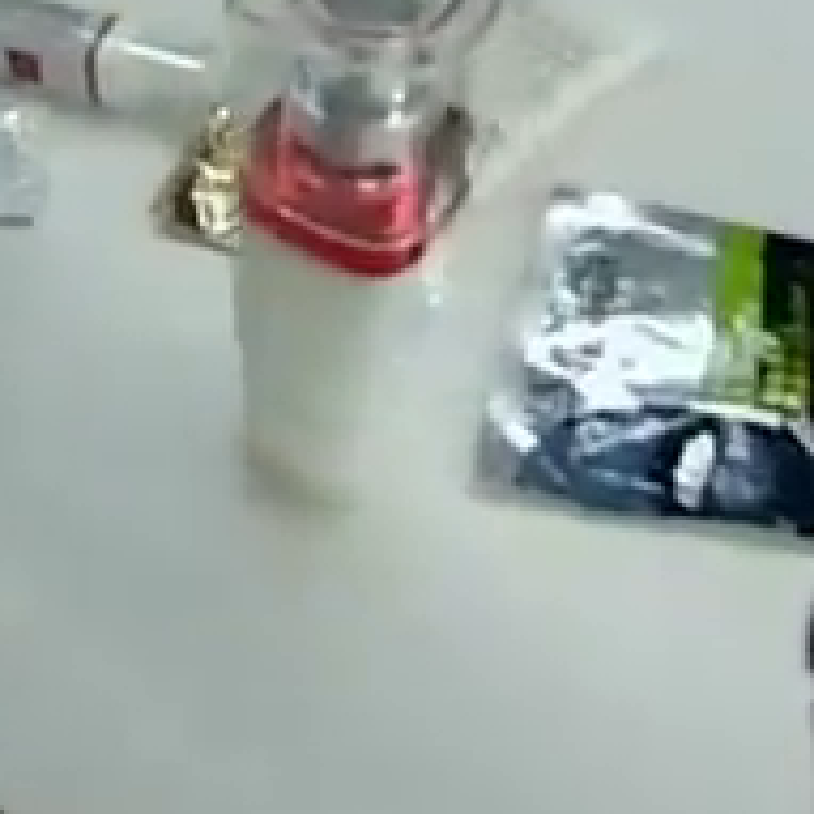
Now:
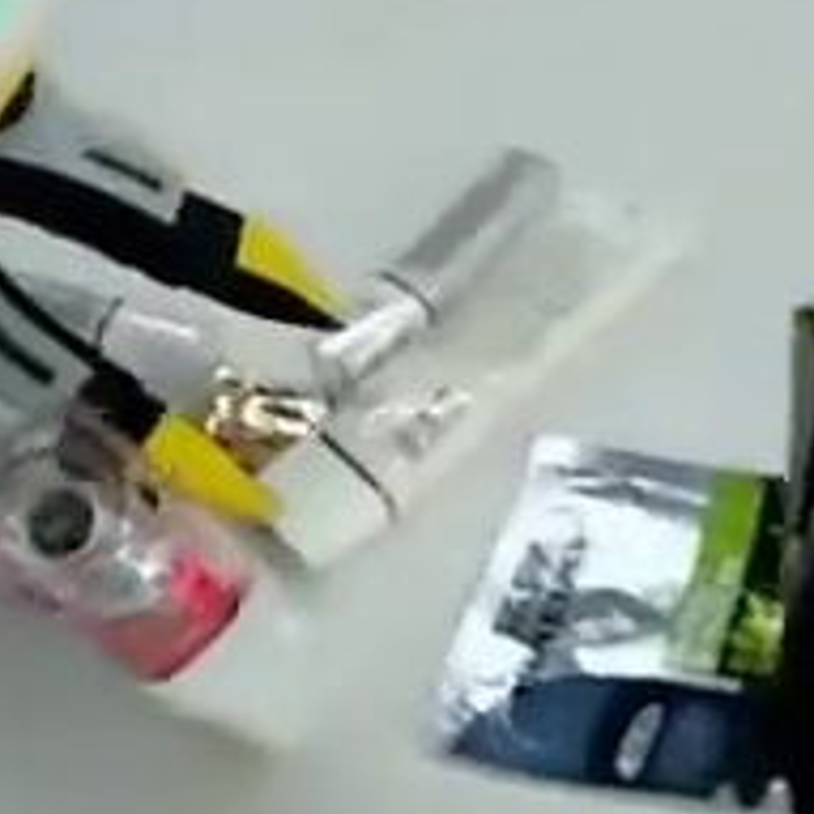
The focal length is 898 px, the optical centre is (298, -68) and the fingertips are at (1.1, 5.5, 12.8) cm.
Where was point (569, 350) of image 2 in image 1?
[580, 104]
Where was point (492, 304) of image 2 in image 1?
[512, 51]
